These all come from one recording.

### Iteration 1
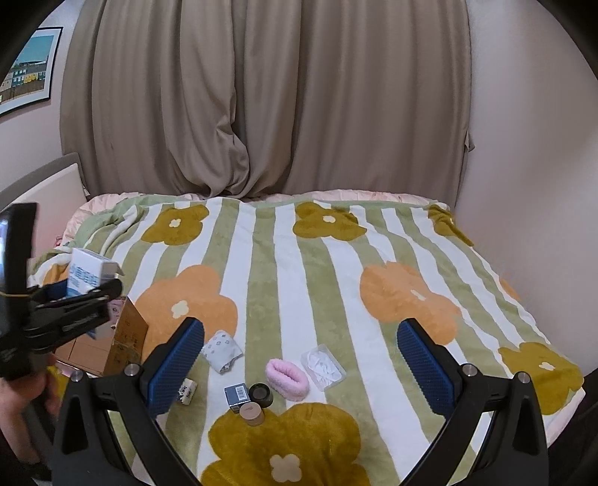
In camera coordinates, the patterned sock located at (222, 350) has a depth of 36.4 centimeters.
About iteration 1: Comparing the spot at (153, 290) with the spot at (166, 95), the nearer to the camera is the spot at (153, 290).

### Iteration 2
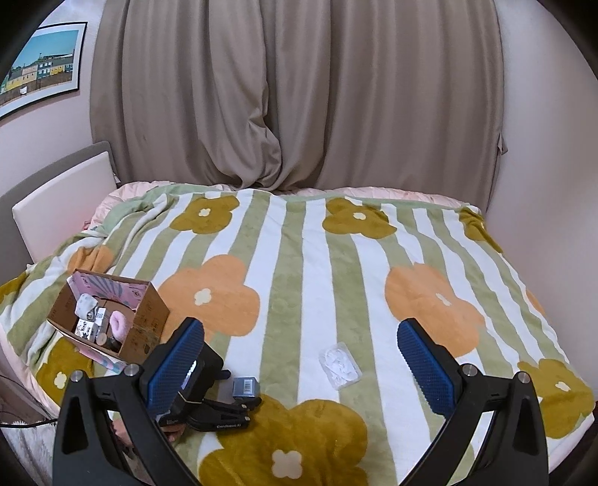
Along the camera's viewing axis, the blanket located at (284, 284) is 51.6 centimeters out.
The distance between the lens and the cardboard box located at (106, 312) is 39.4 centimeters.
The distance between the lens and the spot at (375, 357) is 38.2 centimeters.
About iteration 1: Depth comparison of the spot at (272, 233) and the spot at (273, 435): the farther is the spot at (272, 233).
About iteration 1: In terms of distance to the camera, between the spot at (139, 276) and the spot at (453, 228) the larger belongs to the spot at (453, 228).
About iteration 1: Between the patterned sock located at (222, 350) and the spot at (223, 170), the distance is 75.6 centimeters.
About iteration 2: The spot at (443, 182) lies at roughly 93.8 centimeters from the camera.
